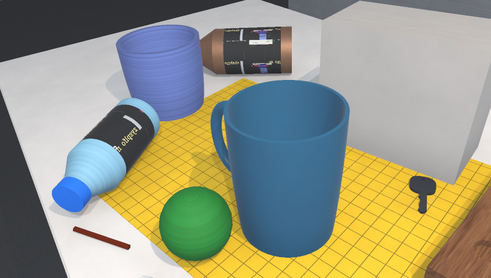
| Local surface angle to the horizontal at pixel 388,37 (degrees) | 90 |
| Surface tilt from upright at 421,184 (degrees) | 90 |
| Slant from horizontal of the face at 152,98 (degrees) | 86 |
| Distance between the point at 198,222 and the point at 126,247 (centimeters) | 8.4 |
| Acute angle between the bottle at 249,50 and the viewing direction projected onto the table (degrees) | 82 |
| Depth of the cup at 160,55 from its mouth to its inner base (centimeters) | 8.4 |
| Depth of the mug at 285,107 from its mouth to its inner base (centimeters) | 10.8 |
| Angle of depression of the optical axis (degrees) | 34 |
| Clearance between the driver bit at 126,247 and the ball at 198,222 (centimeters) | 3.6 |
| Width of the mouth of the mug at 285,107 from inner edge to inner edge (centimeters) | 8.3 |
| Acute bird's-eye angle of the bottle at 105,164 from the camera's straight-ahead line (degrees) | 16 |
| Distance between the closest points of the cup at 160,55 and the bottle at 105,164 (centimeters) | 3.4 |
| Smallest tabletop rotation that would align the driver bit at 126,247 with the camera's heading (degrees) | 64 |
